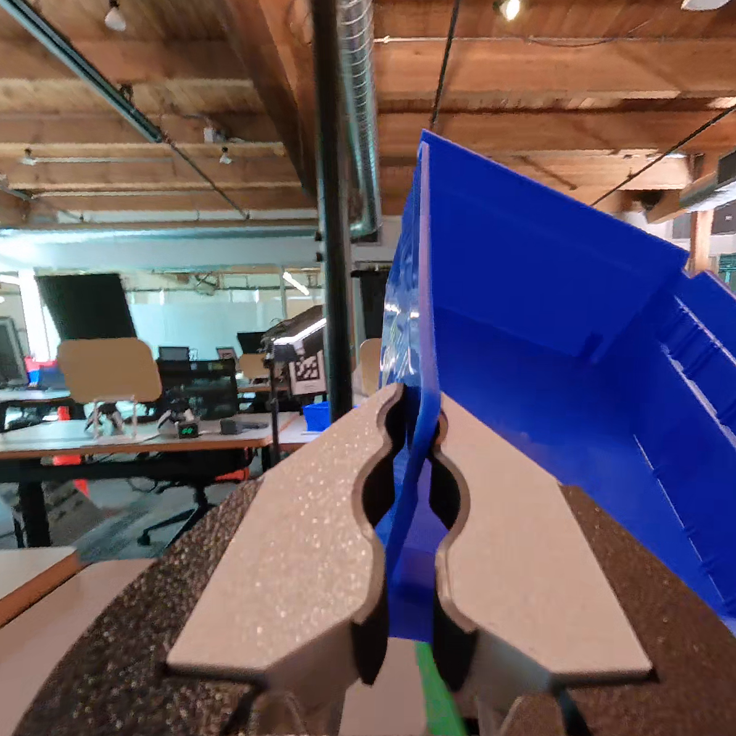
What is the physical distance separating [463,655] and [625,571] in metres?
0.029

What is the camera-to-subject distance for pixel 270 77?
3.607 m

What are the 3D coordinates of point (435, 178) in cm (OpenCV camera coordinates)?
(4.7, -11.8, 34.2)

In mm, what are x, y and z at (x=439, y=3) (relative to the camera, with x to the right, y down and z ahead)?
(557, -2553, 3988)

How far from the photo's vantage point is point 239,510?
0.089 m

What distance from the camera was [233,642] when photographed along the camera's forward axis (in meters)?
0.064

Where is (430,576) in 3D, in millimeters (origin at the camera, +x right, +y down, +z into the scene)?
(18, 60, 132)

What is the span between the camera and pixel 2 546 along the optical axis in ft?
9.532

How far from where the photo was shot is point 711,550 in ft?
0.758

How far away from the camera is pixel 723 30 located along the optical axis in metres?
4.179

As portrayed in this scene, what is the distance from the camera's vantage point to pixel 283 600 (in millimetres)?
70

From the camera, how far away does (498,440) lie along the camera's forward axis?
0.106 meters

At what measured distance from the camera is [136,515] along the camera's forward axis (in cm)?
337.4
